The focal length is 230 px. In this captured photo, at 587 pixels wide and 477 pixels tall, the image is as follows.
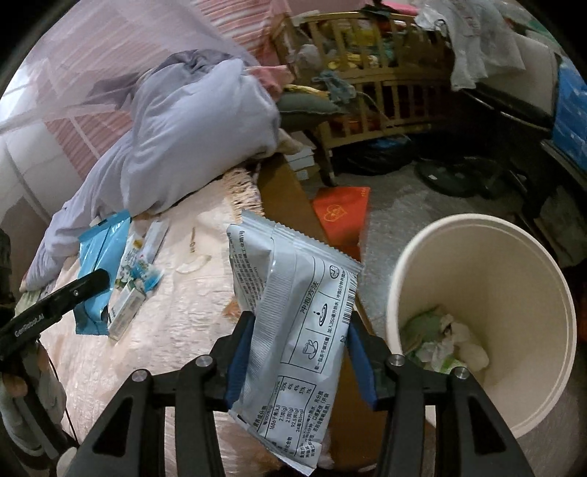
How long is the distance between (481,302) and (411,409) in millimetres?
383

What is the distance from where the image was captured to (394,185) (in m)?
0.97

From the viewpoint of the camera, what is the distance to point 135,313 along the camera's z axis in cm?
30.8

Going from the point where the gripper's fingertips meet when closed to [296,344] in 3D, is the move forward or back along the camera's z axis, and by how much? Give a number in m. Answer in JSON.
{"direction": "back", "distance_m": 0.027}

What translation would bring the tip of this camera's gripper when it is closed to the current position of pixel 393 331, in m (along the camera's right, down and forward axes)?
(0.083, 0.027, 0.047)

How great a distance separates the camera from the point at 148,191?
36.1 cm

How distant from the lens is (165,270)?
1.101ft

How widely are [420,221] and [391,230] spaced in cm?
13.8

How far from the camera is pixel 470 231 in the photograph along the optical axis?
0.23 meters

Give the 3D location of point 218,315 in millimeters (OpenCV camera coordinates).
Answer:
(-85, 63, 235)

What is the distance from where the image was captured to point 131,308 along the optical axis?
30.3cm

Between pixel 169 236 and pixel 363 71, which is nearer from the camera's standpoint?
pixel 169 236

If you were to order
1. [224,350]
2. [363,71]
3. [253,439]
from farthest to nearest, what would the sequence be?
[363,71], [253,439], [224,350]

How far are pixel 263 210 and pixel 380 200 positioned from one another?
2.474 feet

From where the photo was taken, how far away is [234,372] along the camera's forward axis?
7.5 cm

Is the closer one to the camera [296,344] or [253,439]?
[296,344]

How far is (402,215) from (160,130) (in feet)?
2.87

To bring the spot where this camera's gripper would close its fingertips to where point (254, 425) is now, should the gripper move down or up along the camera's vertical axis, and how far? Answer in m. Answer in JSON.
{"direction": "down", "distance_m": 0.044}

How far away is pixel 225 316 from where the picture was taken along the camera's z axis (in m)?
0.23

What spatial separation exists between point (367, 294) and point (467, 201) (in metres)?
0.68

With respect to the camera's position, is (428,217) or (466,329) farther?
(428,217)

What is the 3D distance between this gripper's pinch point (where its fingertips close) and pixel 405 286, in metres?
0.16

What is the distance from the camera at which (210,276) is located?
0.28 metres

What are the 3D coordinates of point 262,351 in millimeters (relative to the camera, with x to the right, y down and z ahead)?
(-16, 44, 99)

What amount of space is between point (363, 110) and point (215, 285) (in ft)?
3.13

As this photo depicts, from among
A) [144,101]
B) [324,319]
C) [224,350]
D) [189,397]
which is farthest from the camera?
[144,101]

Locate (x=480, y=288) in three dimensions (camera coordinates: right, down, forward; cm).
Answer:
(30.8, 5.1, 28.4)
